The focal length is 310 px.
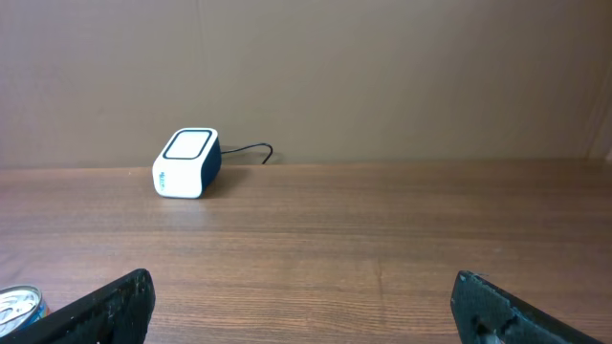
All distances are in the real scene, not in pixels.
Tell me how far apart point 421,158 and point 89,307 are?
2.085 ft

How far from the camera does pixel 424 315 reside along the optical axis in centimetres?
29.8

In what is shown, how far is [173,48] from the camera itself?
56.9cm

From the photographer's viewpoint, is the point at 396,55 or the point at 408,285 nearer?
the point at 408,285

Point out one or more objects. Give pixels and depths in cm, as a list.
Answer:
- can (19, 306): 29.2 cm
- scanner (188, 162): 51.1 cm

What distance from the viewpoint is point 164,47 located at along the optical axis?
0.570m

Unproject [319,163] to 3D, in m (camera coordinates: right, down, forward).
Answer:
(0.035, -0.015, 0.650)

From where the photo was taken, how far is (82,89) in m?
0.615

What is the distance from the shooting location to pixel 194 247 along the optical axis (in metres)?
0.411

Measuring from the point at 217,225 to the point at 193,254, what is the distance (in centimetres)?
6.4

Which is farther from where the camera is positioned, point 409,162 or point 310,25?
point 409,162

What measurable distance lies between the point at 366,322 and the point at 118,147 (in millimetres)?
624

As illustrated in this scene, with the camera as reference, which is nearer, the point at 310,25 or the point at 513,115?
the point at 310,25

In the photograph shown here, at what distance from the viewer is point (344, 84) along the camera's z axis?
57.8 centimetres

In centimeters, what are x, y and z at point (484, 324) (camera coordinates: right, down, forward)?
(4.7, 3.9, 7.9)

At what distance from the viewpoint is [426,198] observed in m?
0.495

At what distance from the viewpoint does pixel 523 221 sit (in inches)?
16.86

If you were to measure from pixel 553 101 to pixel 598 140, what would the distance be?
13.0 centimetres
